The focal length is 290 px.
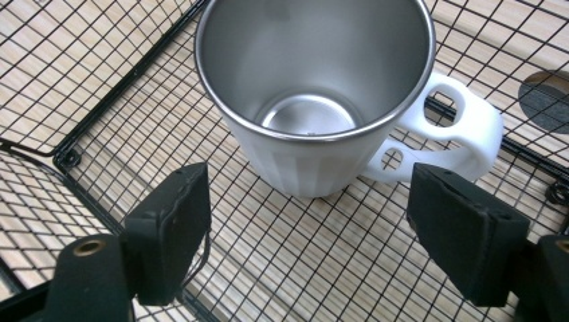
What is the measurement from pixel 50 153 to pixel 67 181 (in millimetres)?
30

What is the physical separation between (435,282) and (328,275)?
64 millimetres

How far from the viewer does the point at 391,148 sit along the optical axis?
0.544 feet

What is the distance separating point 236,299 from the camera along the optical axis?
0.185 metres

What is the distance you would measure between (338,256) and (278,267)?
39 mm

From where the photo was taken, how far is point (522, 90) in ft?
0.666

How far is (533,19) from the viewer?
21.5 cm

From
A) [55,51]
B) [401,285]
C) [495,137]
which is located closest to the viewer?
[495,137]

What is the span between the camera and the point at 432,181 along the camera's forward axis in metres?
0.082

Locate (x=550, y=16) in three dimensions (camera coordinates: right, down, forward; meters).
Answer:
(0.196, -0.106, 0.214)

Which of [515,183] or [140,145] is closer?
[515,183]

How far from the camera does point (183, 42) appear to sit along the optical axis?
25.3 centimetres

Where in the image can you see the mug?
[316, 101]

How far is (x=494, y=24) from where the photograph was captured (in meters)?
0.219

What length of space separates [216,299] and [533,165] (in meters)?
0.220

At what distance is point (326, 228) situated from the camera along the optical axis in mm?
191

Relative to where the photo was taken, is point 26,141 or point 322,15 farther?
point 26,141

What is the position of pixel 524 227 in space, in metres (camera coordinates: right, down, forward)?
(0.051, 0.014, 0.061)
